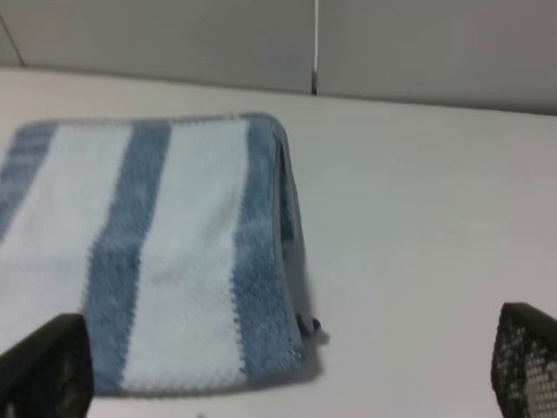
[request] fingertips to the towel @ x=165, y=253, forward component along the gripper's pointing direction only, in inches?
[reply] 12.6 inches
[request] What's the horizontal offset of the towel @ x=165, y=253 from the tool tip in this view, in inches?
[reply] left by 3.7 inches
